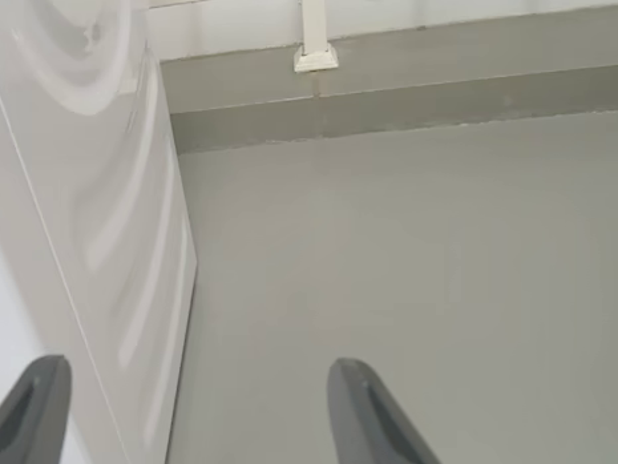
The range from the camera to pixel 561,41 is 119.8 centimetres.
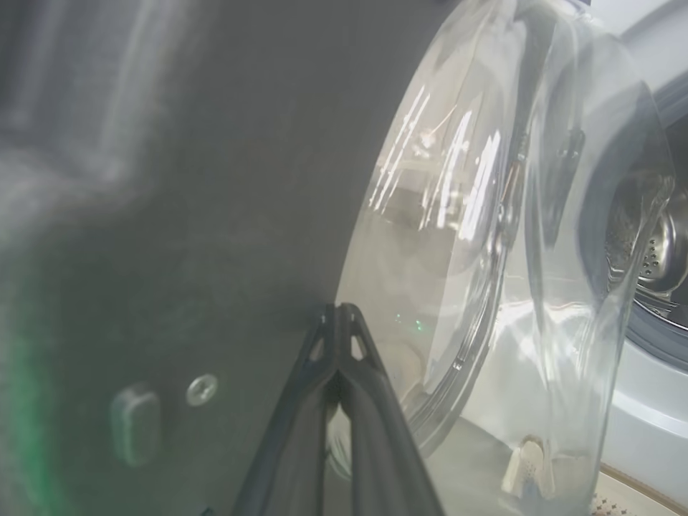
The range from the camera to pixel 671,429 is 40.2 centimetres.
